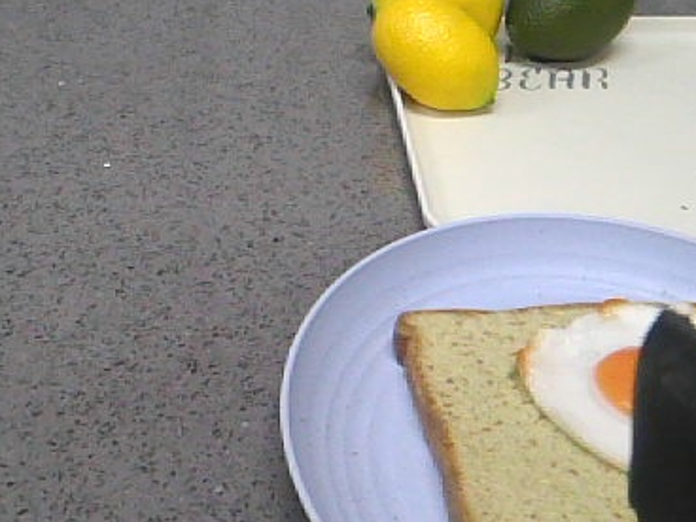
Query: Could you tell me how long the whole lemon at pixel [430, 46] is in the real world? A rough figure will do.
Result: 84 millimeters
